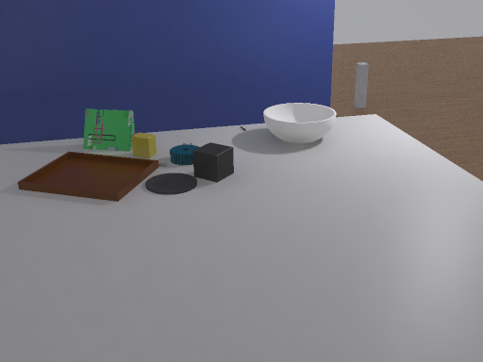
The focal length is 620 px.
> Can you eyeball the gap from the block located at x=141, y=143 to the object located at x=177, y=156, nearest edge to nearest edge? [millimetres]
39
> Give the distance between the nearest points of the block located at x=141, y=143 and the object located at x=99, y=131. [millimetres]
20
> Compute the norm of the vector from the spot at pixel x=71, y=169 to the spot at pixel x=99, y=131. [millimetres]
135
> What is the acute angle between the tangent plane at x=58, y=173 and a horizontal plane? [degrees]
0
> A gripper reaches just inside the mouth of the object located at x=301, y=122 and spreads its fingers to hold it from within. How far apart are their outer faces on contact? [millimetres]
142
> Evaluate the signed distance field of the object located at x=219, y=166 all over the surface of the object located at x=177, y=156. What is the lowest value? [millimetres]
37
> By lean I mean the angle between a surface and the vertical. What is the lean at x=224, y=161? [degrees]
0
